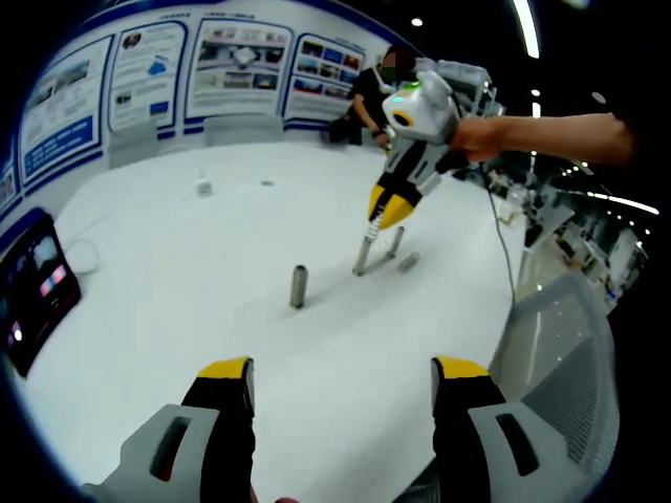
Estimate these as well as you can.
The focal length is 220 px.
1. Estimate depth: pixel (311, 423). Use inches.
5.9 in
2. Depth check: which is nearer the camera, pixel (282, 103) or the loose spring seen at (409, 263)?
The loose spring seen at (409, 263)
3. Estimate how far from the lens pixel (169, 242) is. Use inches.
11.1 in
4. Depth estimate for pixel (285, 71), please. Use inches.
63.0 in
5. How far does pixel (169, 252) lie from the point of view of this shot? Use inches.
10.6 in
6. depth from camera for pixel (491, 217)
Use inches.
31.0 in
